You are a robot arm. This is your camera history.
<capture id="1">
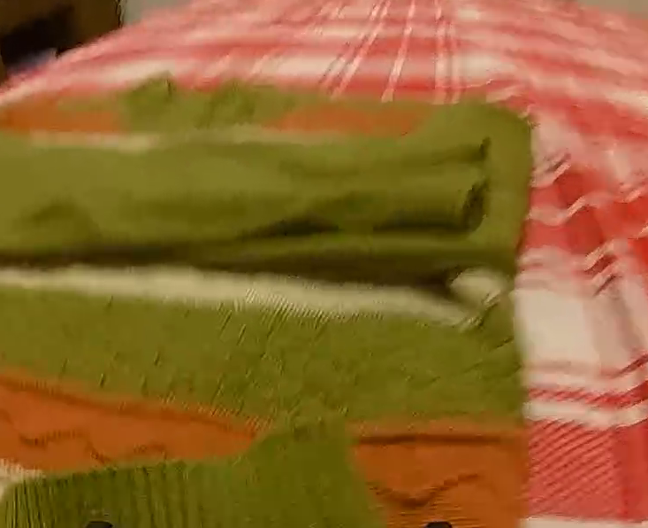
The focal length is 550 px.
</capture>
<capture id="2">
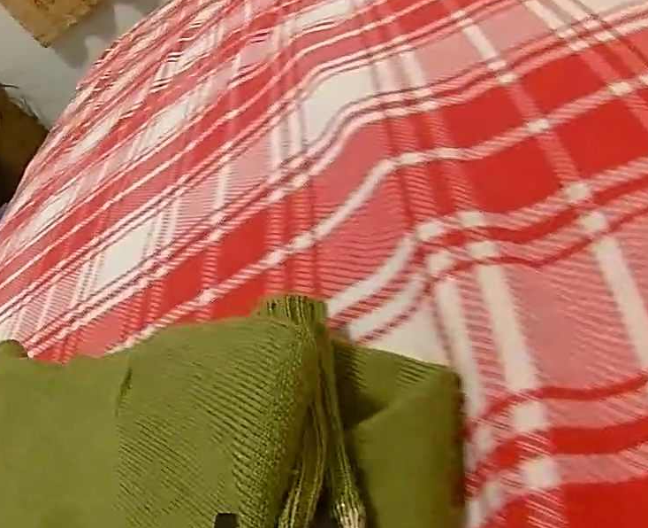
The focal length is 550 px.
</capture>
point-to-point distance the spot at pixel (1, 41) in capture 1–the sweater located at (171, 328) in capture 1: 2020mm.
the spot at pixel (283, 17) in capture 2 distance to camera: 429mm.
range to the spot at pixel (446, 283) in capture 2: 158mm.
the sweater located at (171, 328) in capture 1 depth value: 171mm.
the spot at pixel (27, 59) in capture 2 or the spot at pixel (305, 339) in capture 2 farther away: The spot at pixel (27, 59) in capture 2.
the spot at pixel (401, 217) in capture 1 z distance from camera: 194mm.
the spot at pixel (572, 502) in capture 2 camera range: 103mm.
